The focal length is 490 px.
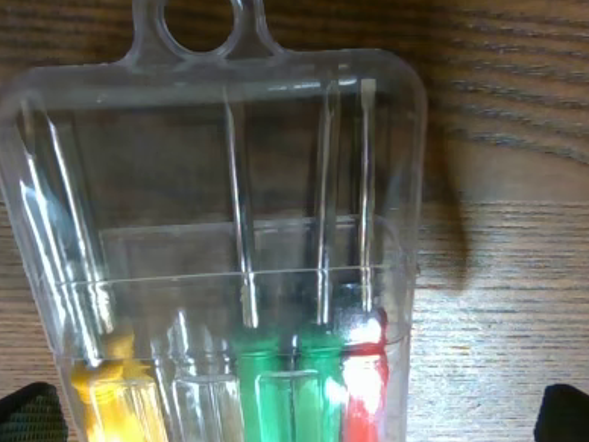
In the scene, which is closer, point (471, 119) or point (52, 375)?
point (471, 119)

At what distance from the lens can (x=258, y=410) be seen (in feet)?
0.353

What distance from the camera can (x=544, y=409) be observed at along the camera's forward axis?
0.093 meters

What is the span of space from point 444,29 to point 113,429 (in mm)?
103

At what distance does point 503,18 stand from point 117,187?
82mm

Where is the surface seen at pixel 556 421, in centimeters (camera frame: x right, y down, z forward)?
(4.8, 3.6, 8.8)

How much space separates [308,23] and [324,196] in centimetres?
3.4

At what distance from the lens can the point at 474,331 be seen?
11.9 cm

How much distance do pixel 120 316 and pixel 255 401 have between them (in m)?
0.035

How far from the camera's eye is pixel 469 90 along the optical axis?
0.319ft

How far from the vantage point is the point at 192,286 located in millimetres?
108

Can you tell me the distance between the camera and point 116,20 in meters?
0.090

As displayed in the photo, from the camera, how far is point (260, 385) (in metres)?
0.106

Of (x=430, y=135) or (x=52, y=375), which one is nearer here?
(x=430, y=135)

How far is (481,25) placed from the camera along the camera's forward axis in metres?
0.092

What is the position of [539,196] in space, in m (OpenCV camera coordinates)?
(0.053, -0.005, 0.106)

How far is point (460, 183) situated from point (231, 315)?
0.187ft

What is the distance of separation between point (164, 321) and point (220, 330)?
0.040 feet

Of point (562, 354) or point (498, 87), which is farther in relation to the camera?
point (562, 354)

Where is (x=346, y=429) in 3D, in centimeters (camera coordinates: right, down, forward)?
(1.2, 4.6, 10.8)

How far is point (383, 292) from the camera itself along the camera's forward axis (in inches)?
4.42
